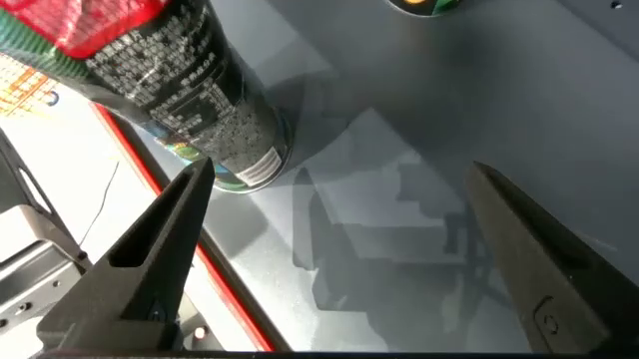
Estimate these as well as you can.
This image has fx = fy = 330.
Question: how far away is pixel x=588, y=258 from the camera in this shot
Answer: 8 cm

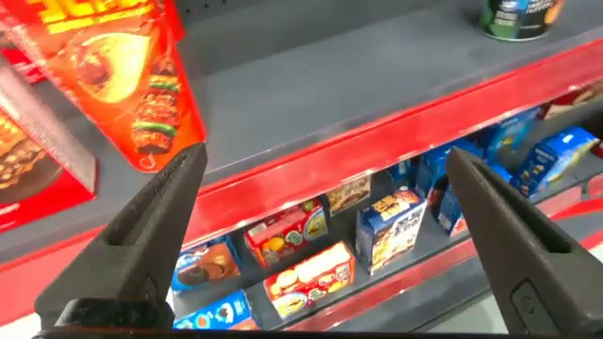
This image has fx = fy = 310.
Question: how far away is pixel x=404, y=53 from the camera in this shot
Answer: 30 cm

